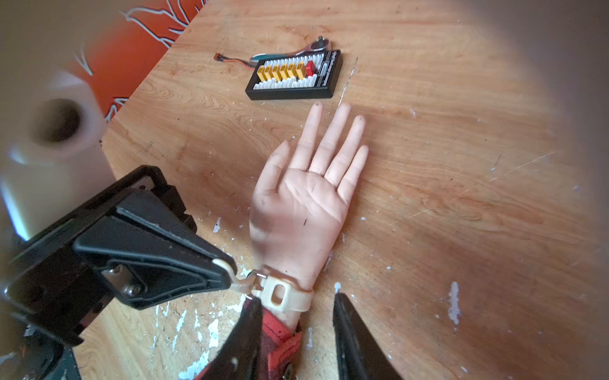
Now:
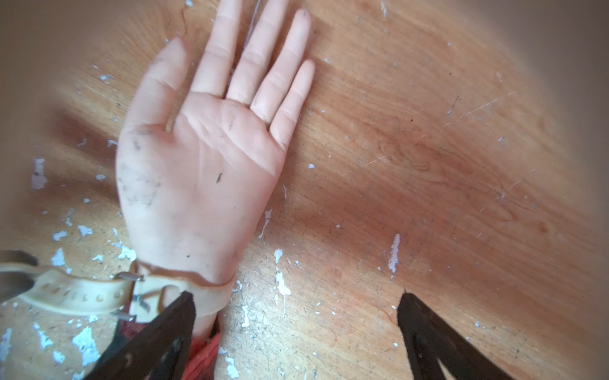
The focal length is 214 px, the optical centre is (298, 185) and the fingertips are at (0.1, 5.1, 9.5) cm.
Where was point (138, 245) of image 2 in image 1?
[260, 260]
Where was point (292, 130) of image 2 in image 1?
[353, 191]
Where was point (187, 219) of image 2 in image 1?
[286, 247]
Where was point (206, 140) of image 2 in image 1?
[298, 198]
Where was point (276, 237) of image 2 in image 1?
[336, 272]
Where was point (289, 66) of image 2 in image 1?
[350, 150]
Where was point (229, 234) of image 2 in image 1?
[311, 259]
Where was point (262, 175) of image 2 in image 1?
[332, 221]
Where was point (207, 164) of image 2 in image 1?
[298, 213]
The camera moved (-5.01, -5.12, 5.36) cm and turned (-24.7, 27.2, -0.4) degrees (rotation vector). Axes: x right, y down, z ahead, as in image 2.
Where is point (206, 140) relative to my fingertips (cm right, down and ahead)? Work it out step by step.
In image 1: (298, 198)
Lens distortion: small, but non-square pixels can throw off triangulation
Estimated depth ≈ 12.2 cm
Right of the camera ≈ -5.2 cm
Down from the camera ≈ -2.4 cm
From the fingertips = (right, down, depth) - fingertips = (-5.2, -2.4, 12.2) - (0.1, 5.1, 9.5) = (-5.3, -7.5, 2.7) cm
Between the fingers? no
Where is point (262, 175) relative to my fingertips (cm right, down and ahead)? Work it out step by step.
In image 1: (332, 221)
Lens distortion: small, but non-square pixels can throw off triangulation
Estimated depth ≈ 13.2 cm
Right of the camera = (x - centre x) * depth / focal length = (262 - 298) * 13.2 / 214 = -2.2 cm
Down from the camera = (y - centre y) * depth / focal length = (175 - 185) * 13.2 / 214 = -0.6 cm
From the fingertips = (right, down, depth) - fingertips = (-2.2, -0.6, 13.2) - (0.1, 5.1, 9.5) = (-2.3, -5.7, 3.7) cm
Between the fingers? no
